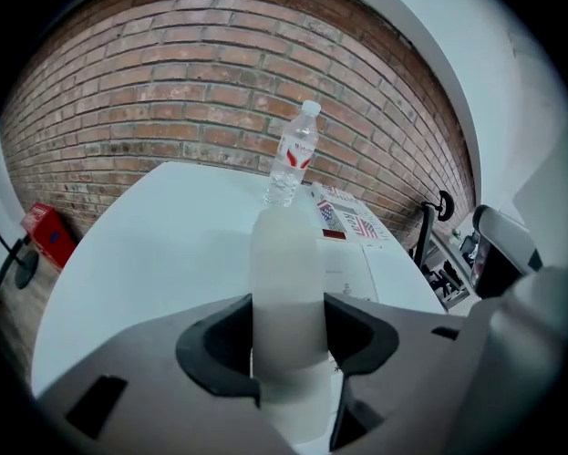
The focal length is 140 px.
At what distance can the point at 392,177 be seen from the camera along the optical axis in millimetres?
540

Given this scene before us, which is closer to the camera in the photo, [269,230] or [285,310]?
[285,310]

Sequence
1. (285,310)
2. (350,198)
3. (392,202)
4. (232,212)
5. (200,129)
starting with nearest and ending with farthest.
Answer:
(285,310) < (232,212) < (200,129) < (350,198) < (392,202)

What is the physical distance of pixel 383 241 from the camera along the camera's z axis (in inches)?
12.29

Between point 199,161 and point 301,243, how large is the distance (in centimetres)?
45.9

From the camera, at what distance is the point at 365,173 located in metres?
0.512

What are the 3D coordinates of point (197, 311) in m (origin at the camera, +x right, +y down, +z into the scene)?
(-0.052, 0.051, 0.068)

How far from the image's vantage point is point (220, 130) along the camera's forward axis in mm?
336

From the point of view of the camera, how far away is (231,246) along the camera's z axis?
0.216 meters

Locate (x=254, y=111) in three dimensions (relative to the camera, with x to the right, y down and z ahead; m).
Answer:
(-0.083, -0.329, 0.320)

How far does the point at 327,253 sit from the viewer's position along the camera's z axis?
0.162 meters

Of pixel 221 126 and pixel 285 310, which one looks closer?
pixel 285 310

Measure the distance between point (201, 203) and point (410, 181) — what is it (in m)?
0.940

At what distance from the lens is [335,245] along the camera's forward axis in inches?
6.78

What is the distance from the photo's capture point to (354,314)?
6.8 cm

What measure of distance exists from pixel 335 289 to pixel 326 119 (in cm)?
47.2

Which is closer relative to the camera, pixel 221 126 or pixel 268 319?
pixel 268 319

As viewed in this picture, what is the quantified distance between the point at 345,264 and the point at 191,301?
198mm

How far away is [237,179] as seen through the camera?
38.6cm

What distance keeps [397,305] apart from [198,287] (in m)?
0.357

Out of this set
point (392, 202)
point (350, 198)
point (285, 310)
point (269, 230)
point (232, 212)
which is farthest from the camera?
point (392, 202)

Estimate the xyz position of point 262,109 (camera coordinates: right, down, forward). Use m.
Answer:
(-0.063, -0.335, 0.319)

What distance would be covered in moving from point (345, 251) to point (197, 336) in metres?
0.175
